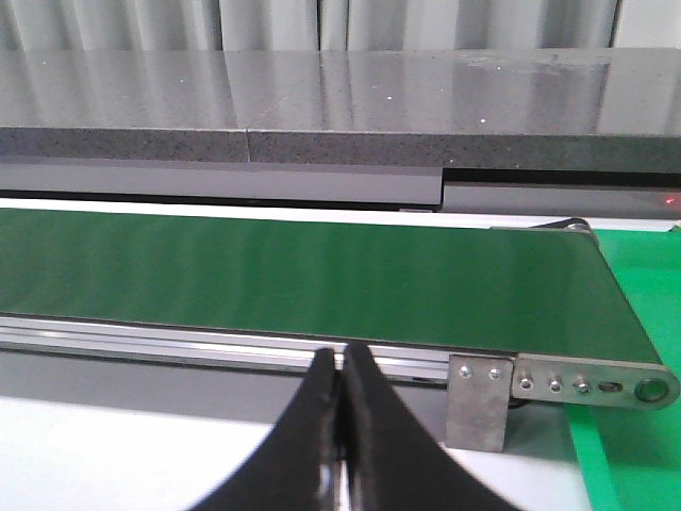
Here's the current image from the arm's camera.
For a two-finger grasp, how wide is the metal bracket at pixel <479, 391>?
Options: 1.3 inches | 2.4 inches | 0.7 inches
1.3 inches
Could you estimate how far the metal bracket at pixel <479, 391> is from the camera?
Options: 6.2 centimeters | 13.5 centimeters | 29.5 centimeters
29.5 centimeters
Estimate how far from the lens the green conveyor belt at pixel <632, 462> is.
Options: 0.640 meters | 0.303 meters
0.303 meters
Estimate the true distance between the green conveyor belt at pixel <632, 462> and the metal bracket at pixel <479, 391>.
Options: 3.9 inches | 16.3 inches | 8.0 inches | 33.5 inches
3.9 inches
